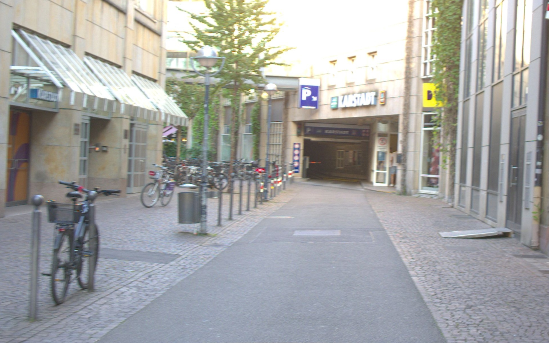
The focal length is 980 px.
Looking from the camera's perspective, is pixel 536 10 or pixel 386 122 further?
pixel 386 122

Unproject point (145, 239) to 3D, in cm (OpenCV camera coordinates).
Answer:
(-222, 123, 1707)

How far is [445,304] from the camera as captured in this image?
1031 centimetres

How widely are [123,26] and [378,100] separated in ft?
56.0

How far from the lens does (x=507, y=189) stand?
20.0 m

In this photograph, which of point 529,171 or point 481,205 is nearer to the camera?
point 529,171

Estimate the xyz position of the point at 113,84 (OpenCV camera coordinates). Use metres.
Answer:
(-3.99, -2.08, 24.52)

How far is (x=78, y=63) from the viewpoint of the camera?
73.1 ft

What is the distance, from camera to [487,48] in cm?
2501

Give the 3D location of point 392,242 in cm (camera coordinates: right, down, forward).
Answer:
(214, 132, 1754)

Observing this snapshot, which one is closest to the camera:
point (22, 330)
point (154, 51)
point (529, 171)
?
point (22, 330)

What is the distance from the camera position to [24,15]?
19767mm

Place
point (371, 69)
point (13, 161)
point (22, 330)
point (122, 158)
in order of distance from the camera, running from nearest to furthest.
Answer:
point (22, 330), point (13, 161), point (122, 158), point (371, 69)

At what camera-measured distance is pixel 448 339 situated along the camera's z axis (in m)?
8.31

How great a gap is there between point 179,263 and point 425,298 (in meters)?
4.37

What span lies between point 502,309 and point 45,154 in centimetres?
1611

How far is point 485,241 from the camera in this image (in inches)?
714

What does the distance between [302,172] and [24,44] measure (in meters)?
30.7

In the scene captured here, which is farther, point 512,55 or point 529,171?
point 512,55

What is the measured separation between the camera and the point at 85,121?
79.0 feet

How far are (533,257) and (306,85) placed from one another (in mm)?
35375

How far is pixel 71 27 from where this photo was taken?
22.9m

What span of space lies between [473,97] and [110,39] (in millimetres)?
10336
